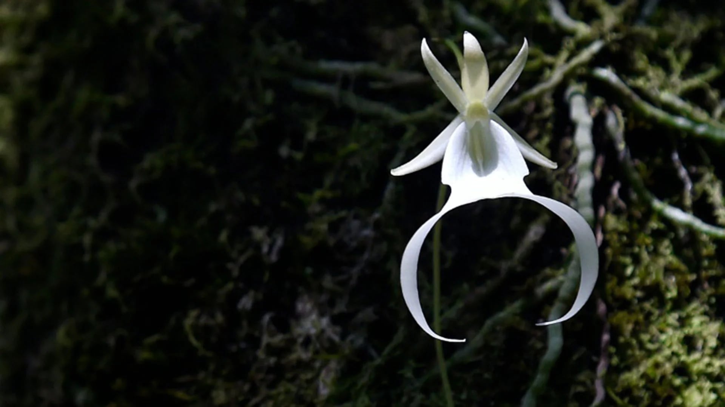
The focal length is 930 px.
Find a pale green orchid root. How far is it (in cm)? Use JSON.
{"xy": [573, 265], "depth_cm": 32.7}
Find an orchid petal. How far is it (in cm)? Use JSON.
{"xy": [512, 185], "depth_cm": 26.4}
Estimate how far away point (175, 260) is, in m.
0.359
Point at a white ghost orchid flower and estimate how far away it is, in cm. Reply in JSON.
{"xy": [483, 167], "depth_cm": 27.1}
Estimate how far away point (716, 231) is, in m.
0.333
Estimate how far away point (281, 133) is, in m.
0.366
